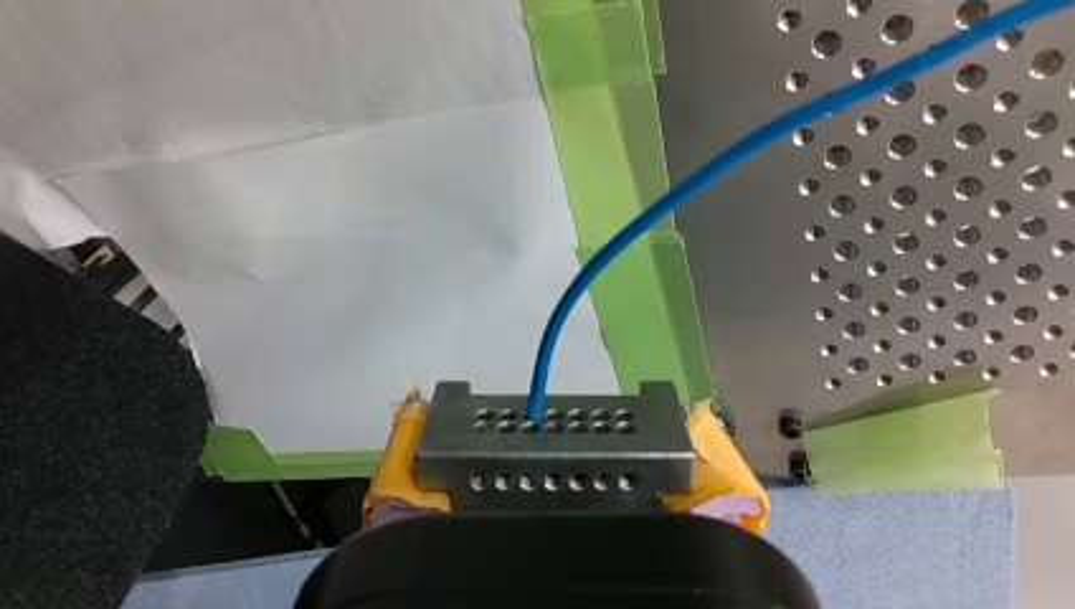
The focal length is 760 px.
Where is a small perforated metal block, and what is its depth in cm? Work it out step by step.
Location: (607, 455)
Edges: (419, 446), (690, 446)
Apparent span = 690 - 419 = 271 px
True span ≈ 4.0 cm
Distance from the camera = focal length · true span / apparent span = 760 · 4.0 / 271 = 11.2 cm
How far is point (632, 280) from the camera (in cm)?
31.7
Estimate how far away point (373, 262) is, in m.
0.352
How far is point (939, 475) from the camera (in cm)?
33.8
